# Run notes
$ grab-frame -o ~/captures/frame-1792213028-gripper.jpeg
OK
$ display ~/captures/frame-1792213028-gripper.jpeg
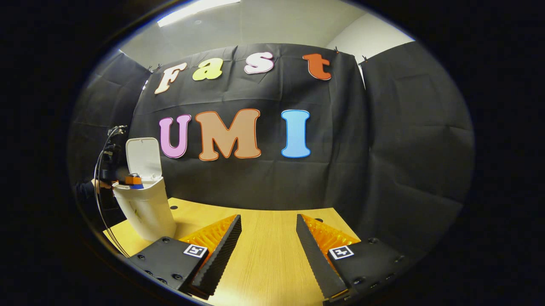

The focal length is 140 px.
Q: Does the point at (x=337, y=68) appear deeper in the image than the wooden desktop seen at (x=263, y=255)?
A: yes
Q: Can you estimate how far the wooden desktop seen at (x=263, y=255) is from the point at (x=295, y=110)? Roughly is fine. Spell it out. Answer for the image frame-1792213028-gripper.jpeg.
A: seventy-seven centimetres
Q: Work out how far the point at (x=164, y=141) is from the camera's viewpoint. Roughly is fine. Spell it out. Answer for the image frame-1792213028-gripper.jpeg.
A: seventy-five centimetres
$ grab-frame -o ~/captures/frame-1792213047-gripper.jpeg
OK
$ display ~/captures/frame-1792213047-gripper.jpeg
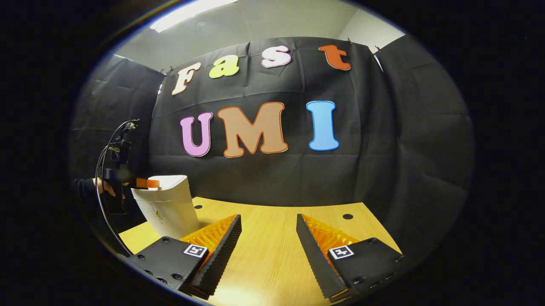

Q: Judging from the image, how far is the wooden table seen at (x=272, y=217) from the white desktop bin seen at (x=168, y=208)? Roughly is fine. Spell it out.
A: forty-eight centimetres
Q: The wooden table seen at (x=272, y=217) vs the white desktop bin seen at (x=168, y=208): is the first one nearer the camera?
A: no
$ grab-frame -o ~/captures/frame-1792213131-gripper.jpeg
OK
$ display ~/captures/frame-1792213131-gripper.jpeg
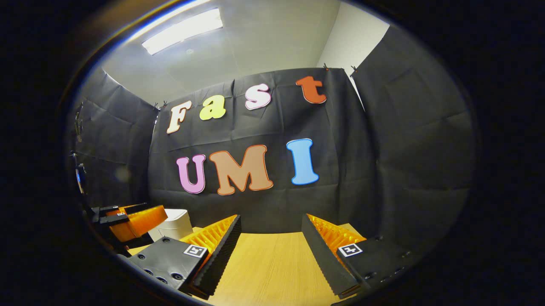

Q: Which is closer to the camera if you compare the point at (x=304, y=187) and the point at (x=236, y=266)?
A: the point at (x=236, y=266)
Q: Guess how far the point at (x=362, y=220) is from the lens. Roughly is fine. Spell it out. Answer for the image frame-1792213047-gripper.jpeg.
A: fifty centimetres
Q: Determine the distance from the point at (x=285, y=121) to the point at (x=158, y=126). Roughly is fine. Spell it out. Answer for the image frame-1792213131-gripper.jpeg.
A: one hundred thirty-three centimetres
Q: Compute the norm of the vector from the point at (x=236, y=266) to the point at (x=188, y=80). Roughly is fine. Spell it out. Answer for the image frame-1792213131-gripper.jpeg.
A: two hundred fifty-seven centimetres
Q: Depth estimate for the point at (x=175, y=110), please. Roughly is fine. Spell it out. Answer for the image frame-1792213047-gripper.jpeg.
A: eighty-four centimetres
